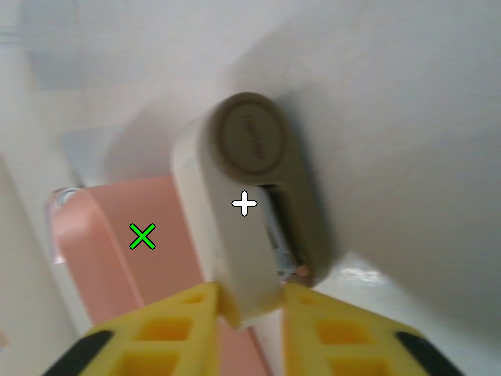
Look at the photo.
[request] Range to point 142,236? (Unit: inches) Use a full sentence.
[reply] In this image, the depth of point 142,236 is roughly 4.9 inches.
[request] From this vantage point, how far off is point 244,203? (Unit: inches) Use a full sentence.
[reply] Relative to the camera, point 244,203 sits at a depth of 3.2 inches.
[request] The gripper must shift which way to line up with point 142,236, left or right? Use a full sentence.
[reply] In the photo, point 142,236 is found to the left of the gripper.
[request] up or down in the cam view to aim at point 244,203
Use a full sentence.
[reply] In my own camera frame, to point at point 244,203 I have to go up.
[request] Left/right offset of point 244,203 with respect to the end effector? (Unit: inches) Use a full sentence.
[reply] I need to move sideways to line up with point 244,203, and the move is 0.1 inches to the left.
